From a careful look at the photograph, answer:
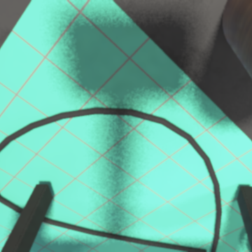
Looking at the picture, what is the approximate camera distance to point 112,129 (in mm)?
128

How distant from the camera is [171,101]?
0.114 m

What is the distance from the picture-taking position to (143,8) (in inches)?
3.74

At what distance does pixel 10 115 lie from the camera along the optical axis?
0.430 feet

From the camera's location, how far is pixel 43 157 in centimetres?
14.4

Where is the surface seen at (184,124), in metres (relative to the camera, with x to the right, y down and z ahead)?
(0.028, -0.001, 0.120)

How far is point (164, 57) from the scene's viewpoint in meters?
0.104

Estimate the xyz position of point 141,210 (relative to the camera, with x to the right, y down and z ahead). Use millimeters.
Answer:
(10, 52, 159)

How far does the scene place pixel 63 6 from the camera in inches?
3.90

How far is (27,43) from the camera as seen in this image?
0.358 feet

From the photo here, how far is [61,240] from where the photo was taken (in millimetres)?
187
